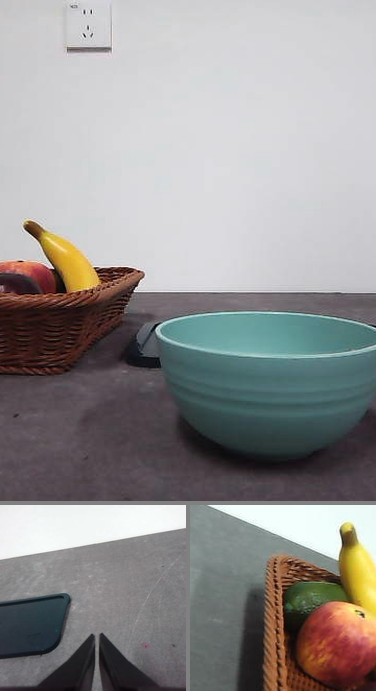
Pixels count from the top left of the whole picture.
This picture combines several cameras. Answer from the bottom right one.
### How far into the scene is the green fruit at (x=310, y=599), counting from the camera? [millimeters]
roughly 403mm

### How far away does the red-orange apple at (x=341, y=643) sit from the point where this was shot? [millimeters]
roughly 341mm

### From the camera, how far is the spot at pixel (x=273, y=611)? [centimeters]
roughly 33.0cm

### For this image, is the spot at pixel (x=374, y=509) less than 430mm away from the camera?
no

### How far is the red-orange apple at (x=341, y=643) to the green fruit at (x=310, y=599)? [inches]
roughly 2.9in

